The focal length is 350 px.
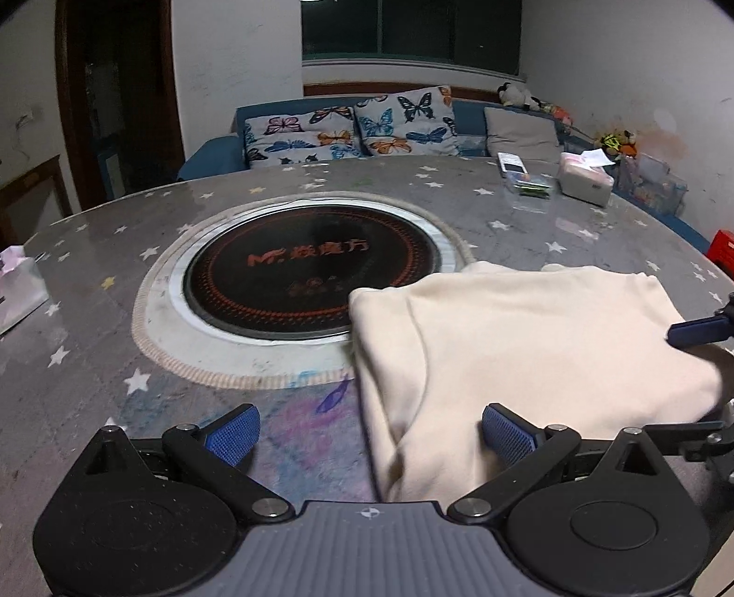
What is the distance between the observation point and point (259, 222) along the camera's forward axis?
386mm

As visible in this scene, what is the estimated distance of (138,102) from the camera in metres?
2.61

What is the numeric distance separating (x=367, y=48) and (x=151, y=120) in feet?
7.42

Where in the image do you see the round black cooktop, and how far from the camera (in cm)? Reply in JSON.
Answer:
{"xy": [295, 271], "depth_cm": 29.8}

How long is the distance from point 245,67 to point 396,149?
1073mm

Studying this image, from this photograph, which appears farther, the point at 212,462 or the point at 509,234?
the point at 509,234

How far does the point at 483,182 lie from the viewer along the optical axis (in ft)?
1.66

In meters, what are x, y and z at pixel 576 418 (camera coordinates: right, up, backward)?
(0.102, -0.056, -0.139)

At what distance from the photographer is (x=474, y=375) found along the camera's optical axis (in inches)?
6.48

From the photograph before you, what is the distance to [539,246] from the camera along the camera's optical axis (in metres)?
0.33

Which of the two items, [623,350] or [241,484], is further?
[623,350]

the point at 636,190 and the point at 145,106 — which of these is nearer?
the point at 636,190

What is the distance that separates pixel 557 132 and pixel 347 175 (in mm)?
2421

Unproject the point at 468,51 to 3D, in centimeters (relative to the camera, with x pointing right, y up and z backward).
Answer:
(89.6, 225.5, -245.7)

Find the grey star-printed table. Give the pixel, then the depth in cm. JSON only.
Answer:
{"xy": [113, 285], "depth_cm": 28.4}

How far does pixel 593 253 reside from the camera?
0.33m

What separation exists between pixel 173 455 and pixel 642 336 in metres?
0.28

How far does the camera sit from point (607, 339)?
0.19 meters

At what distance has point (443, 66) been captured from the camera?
92.89 inches
